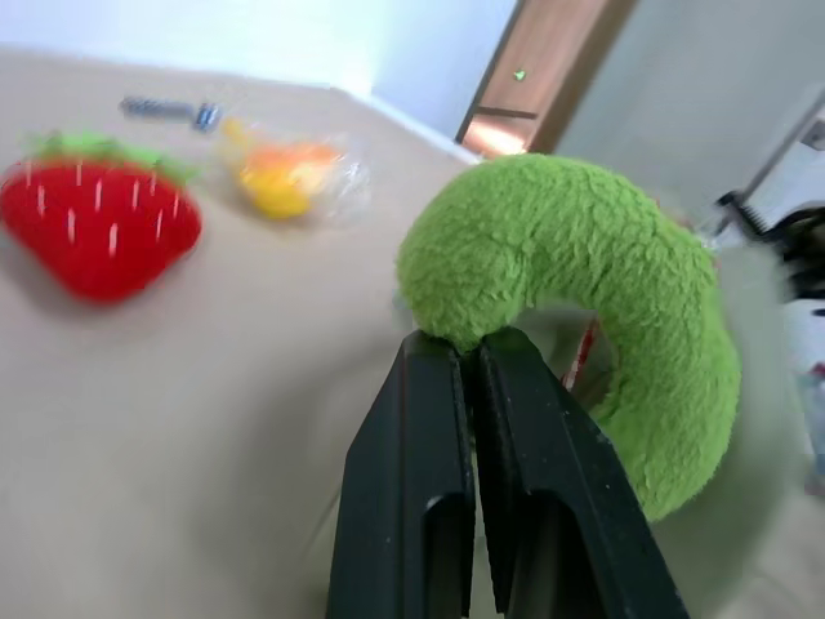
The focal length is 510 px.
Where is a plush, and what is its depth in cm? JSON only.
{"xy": [531, 231], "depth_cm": 8.2}
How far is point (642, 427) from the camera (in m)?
0.09
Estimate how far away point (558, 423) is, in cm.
6.5
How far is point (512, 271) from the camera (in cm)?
8.2
